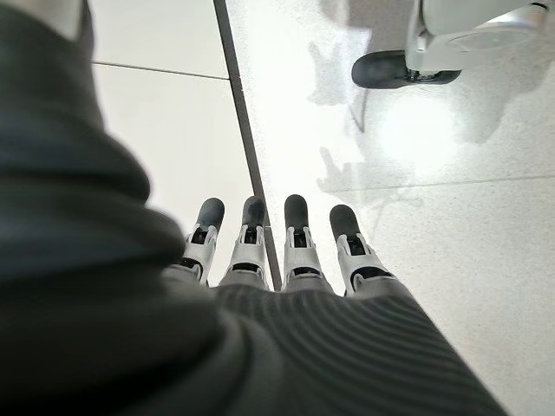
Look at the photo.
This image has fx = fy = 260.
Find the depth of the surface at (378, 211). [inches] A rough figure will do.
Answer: 22
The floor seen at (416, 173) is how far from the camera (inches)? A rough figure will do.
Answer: 20
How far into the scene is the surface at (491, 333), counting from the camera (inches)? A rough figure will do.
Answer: 21
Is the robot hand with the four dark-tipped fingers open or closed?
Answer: The hand is open.
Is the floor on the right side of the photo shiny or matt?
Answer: Shiny, reflecting light
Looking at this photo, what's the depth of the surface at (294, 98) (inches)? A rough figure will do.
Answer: 22
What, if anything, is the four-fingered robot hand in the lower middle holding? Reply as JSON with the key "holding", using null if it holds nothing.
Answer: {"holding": null}
